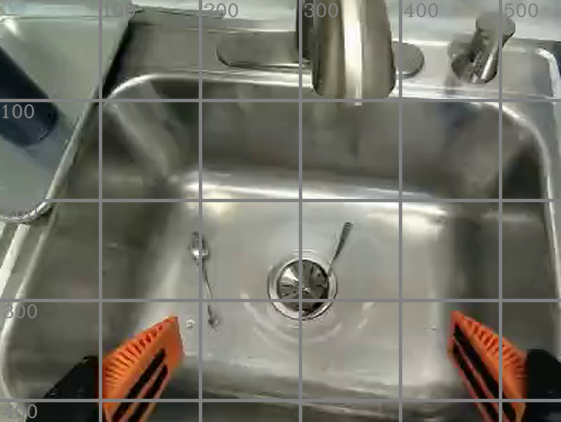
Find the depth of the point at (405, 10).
approximately 451 mm
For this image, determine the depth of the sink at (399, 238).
approximately 534 mm
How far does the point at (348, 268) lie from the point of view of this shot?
approximately 531 mm
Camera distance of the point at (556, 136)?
approximately 367 mm
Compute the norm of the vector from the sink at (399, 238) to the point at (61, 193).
approximately 456 mm
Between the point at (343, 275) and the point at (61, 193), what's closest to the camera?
the point at (61, 193)
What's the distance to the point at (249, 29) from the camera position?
approximately 478 mm
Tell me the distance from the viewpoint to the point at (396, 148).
approximately 486 mm
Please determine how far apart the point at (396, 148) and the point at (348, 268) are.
approximately 195 mm
